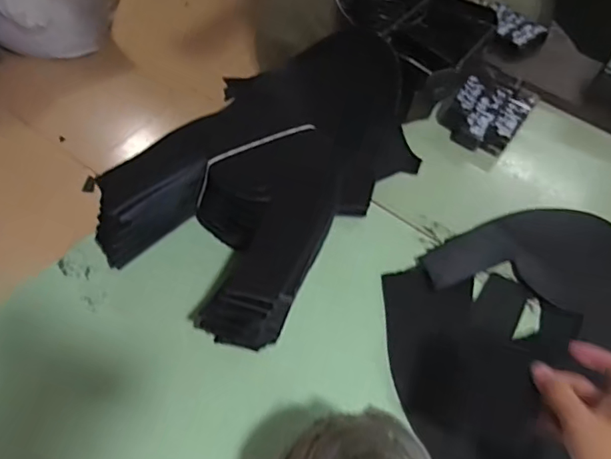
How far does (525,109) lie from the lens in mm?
773

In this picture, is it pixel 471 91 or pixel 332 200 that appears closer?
pixel 332 200

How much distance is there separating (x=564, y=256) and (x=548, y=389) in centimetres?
27.7

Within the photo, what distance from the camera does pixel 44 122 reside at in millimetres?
1617

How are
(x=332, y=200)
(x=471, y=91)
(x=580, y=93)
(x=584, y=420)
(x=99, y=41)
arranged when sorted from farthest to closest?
(x=99, y=41), (x=580, y=93), (x=471, y=91), (x=332, y=200), (x=584, y=420)

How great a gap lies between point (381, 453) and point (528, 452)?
22.0 centimetres

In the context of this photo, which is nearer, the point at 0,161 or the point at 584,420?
the point at 584,420

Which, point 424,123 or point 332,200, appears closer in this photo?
point 332,200

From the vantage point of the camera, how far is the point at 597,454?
0.384 meters

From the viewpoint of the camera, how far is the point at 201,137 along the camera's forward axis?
57.8cm

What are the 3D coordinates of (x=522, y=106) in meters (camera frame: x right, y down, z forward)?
(0.312, -0.179, 0.777)

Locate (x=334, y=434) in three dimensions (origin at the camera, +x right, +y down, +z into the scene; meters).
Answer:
(0.018, 0.134, 0.359)

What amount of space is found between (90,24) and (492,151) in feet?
5.247

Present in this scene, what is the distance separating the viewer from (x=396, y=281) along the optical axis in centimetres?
61.9

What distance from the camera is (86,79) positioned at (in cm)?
176.1

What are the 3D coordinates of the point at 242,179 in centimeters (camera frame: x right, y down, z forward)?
(-7.0, -5.5, 57.0)

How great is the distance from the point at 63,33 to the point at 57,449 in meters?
1.646

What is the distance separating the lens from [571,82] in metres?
0.865

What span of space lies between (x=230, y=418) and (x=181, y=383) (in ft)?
0.194

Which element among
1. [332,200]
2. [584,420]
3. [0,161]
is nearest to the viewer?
[584,420]

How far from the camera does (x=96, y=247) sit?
0.583 metres

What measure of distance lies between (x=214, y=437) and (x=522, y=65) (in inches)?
29.12

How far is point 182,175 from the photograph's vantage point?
0.554 metres
